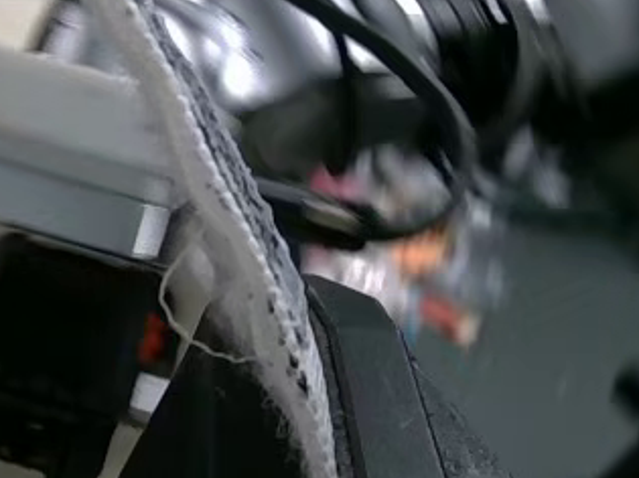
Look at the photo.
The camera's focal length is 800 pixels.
estimated 3D distance, point x=376, y=134 to point x=360, y=387: 8in.
estimated 3D distance, point x=230, y=452 to point x=116, y=337: 4in.
estimated 3D distance, point x=439, y=51 to point x=138, y=237: 7in.
depth diff point x=439, y=51 - point x=360, y=387: 8in.
measured depth of point x=116, y=337: 6in.
point x=138, y=237 depth estimate: 5in.
point x=376, y=134 depth from viewpoint: 10in.
farthest of point x=53, y=213 and point x=230, y=452: Point x=53, y=213.
